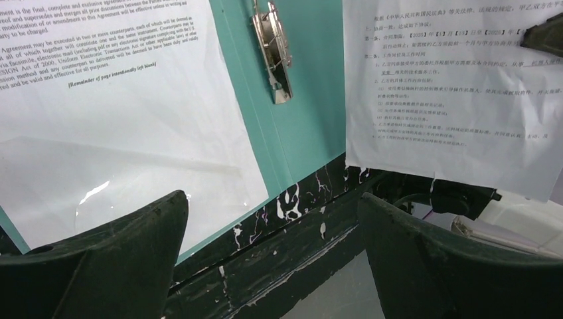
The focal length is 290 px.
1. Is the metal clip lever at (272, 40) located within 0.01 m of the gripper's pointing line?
no
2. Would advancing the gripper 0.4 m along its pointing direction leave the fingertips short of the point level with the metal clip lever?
no
